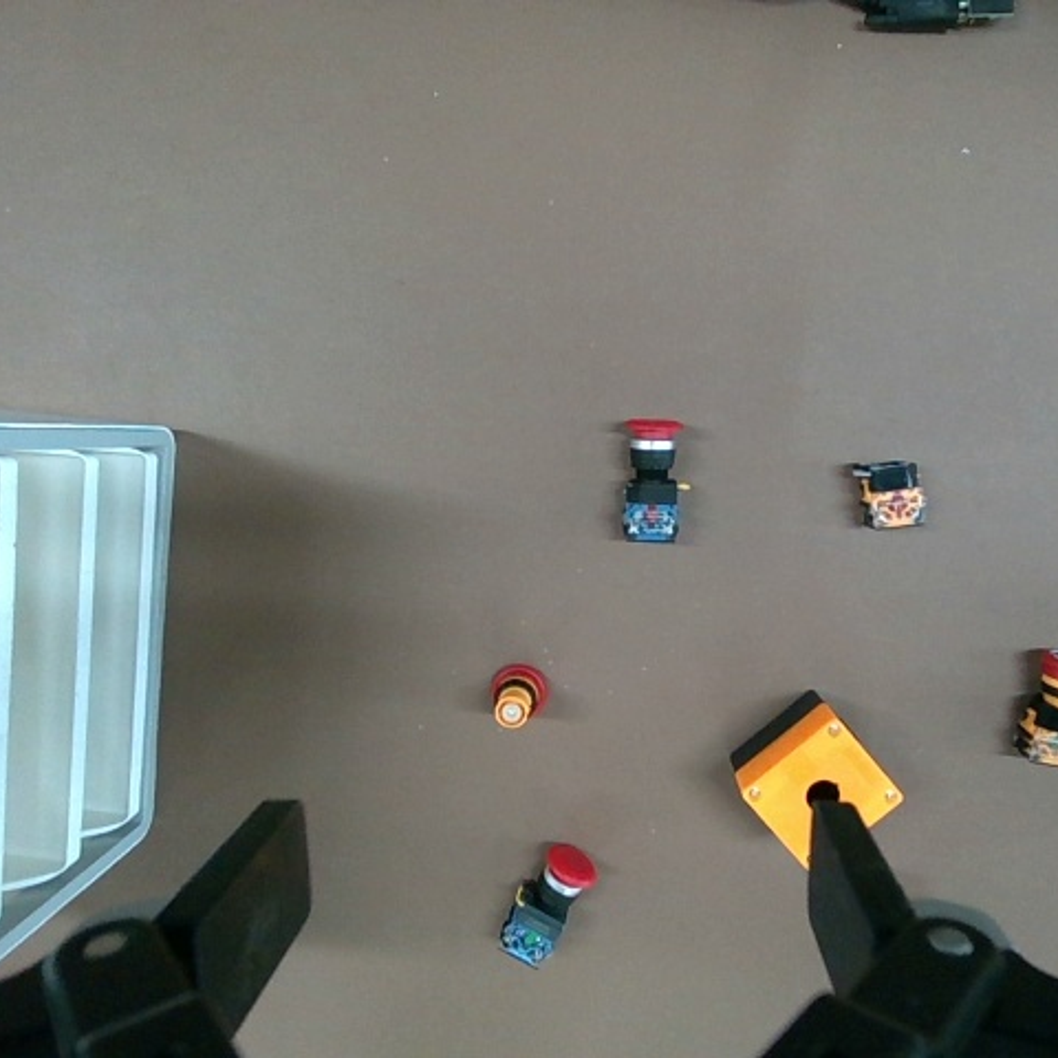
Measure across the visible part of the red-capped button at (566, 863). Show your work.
True size: about 3.8 cm
Edges: (547, 854), (596, 879)
Apparent size = sqrt((596 - 547)^2 + (879 - 854)^2) = 55 px
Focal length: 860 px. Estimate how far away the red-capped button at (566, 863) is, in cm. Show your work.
Depth = focal length * true size / apparent size = 860 * 3.8 / 55 = 59.4 cm
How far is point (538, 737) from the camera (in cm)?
59.6
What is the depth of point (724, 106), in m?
0.547
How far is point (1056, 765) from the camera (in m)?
0.605
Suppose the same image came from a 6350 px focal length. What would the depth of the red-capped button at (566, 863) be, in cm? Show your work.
Depth = focal length * true size / apparent size = 6350 * 3.8 / 55 = 438.7 cm
